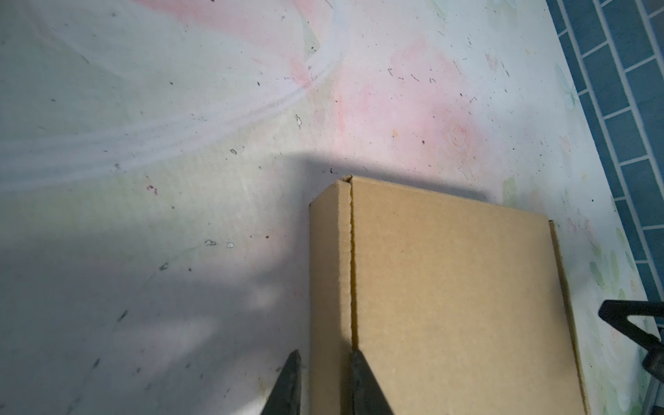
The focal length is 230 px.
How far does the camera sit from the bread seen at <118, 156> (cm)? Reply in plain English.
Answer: I don't see any bread in this image.
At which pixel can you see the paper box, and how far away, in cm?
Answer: <452, 298>, 12.9 centimetres
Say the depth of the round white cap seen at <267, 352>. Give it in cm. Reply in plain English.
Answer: I can't answer that: there isn't a round white cap in the photo.
